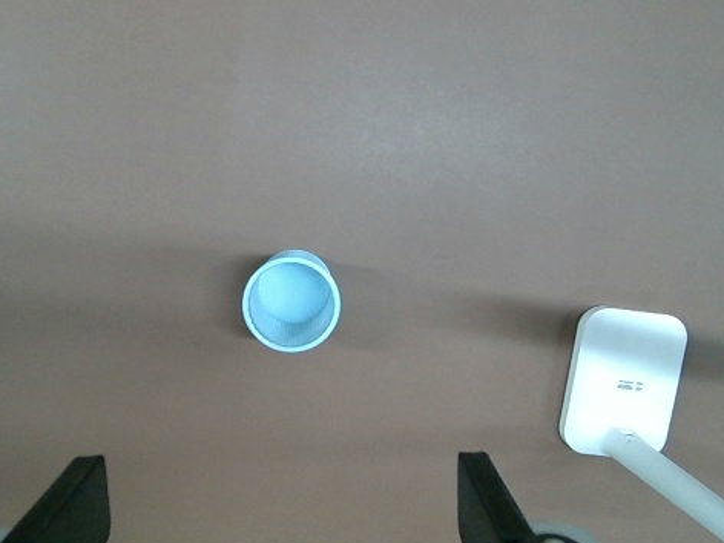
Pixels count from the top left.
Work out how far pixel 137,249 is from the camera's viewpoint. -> Depth: 24.4 inches.
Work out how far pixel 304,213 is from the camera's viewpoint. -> Depth: 24.8 inches.
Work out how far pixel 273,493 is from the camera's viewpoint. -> Depth: 26.8 inches.
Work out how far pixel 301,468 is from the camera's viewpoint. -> Depth: 26.7 inches.
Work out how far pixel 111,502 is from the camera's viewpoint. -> Depth: 26.2 inches.
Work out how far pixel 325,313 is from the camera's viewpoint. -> Depth: 23.5 inches.
